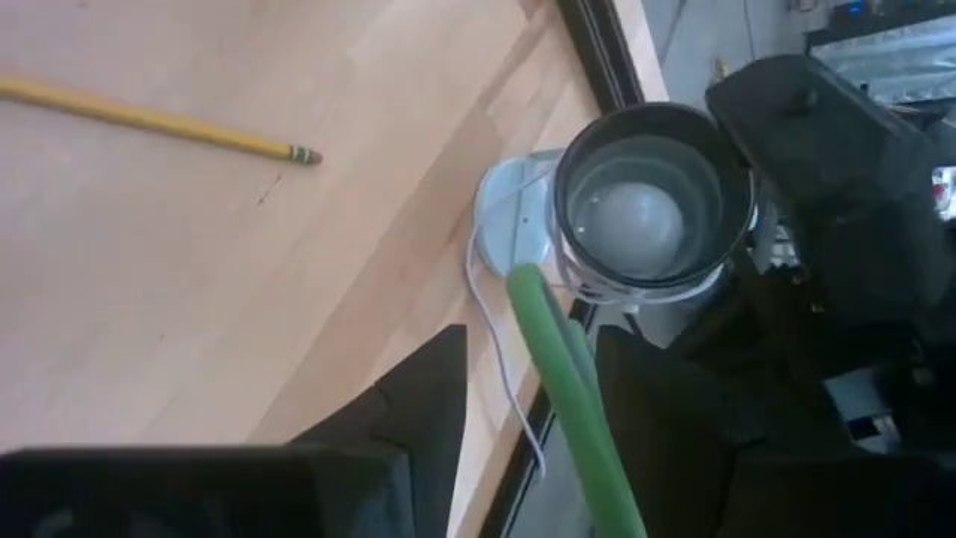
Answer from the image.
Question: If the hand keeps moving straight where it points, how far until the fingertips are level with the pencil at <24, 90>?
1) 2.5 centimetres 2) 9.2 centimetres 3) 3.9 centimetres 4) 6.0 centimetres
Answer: 2

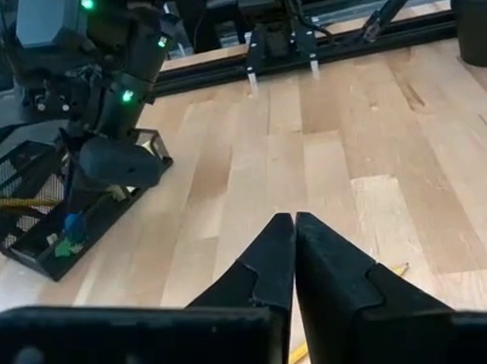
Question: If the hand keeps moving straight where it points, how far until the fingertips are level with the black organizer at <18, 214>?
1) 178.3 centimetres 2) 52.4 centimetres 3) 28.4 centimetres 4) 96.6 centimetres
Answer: 3

